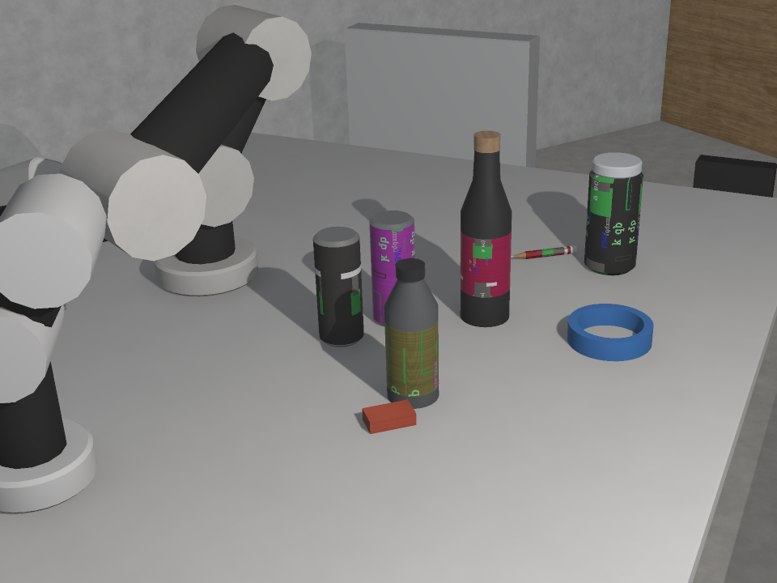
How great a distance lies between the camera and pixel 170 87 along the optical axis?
3687 millimetres

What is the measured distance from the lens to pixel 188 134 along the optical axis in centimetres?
107.3

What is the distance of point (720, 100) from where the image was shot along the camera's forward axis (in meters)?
4.687

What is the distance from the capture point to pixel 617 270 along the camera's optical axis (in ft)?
4.444

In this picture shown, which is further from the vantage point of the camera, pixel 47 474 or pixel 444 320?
pixel 444 320

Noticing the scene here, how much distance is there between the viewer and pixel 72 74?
11.455 feet

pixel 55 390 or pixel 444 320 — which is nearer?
pixel 55 390

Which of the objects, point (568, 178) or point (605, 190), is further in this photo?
point (568, 178)

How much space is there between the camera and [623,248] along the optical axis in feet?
4.402

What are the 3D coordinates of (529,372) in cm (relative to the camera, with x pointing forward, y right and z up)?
(114.7, 15.7, -8.9)

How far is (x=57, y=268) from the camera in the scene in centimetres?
85.4

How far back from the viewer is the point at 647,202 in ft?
5.232

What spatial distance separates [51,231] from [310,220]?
74.8cm

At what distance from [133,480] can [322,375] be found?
0.831 ft

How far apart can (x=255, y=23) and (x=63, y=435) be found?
0.567 metres

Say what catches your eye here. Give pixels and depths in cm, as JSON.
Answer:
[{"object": "block", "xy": [388, 416], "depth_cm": 104.7}, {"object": "can", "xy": [388, 251], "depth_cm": 120.3}]

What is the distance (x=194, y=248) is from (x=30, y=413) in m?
0.449

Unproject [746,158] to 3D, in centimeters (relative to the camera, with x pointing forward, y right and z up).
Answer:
(450.9, 156.3, 58.1)
